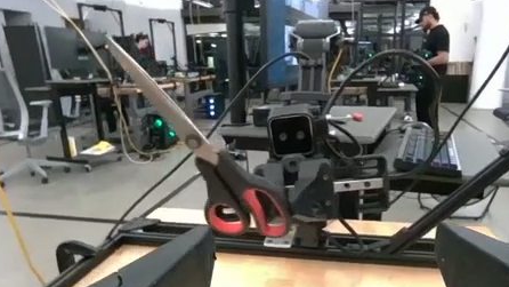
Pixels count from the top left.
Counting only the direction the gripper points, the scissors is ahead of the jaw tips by 16 cm.
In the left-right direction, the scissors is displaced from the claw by 4 cm to the left.
